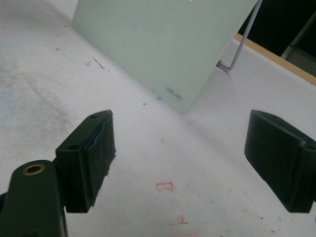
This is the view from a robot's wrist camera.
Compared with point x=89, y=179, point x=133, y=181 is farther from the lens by 9.5 centimetres.
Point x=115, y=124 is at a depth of 20.3 centimetres.
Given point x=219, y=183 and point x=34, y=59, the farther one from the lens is point x=34, y=59.
